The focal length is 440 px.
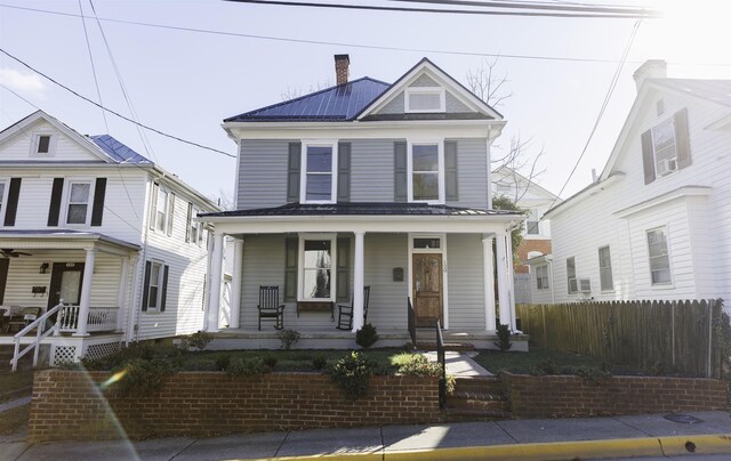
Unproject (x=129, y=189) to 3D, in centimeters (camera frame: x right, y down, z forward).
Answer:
(-810, -139, 1519)

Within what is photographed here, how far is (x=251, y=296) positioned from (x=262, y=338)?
197 cm

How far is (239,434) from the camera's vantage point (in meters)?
6.35

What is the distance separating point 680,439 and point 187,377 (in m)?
6.64

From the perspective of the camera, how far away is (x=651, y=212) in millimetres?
11531

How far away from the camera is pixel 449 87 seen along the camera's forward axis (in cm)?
1358

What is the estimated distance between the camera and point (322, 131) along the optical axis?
1352cm

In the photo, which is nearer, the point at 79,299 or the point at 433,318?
the point at 433,318

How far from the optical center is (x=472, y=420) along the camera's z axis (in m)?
6.47

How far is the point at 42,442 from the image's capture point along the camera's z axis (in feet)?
20.4

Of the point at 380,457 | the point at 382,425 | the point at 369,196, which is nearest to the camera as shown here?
the point at 380,457

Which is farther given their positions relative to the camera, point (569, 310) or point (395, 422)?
point (569, 310)

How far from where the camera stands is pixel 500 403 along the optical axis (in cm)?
673

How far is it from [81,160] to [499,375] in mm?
15349

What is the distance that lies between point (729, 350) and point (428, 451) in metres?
5.37

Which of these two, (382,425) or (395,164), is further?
(395,164)

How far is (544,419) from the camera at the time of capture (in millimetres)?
6461

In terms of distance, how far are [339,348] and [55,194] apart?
1173 centimetres

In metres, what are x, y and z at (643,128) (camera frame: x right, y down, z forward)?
(8.13, -2.99, 12.93)

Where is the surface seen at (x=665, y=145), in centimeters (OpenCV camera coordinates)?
(814, -231, 1201)

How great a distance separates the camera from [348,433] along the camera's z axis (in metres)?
6.15

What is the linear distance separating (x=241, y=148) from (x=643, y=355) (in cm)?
1154

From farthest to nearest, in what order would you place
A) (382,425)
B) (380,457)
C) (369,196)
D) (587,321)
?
(369,196)
(587,321)
(382,425)
(380,457)
